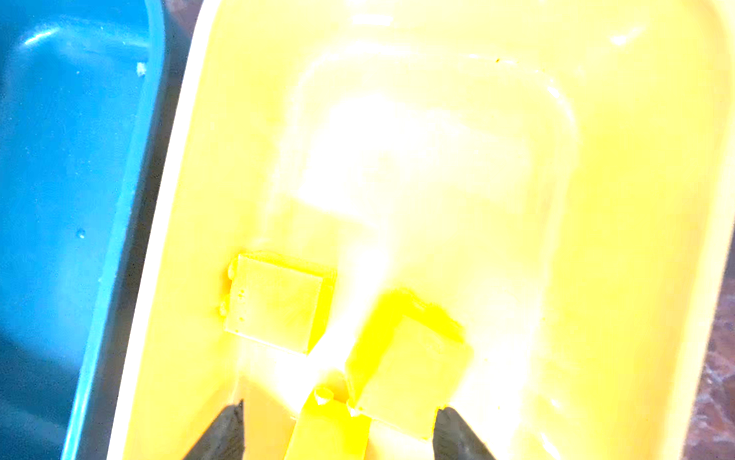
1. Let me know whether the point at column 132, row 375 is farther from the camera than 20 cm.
no
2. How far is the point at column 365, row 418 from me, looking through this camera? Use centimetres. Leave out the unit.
15.7
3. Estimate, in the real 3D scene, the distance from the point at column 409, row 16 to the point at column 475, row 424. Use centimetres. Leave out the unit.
17.4
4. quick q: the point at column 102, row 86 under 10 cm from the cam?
no
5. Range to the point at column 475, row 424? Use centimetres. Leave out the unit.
16.3
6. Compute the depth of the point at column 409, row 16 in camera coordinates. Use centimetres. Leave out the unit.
14.7
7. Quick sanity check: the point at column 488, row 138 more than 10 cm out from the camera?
yes
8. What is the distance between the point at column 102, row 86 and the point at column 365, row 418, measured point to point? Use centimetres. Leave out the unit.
22.1
